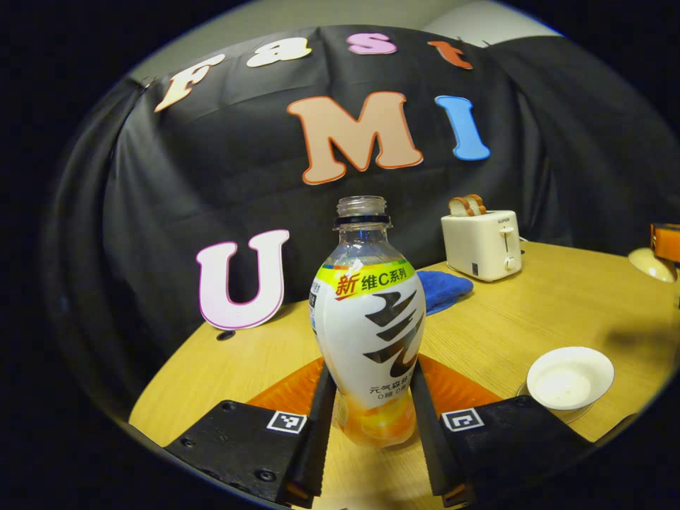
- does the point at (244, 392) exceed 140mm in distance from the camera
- Yes
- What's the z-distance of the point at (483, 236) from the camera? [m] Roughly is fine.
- Approximately 0.40m
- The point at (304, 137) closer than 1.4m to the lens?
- Yes
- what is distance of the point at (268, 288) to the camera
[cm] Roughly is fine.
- Approximately 57cm
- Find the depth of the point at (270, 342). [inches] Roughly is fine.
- Approximately 17in
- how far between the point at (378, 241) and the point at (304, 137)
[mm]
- Approximately 637mm
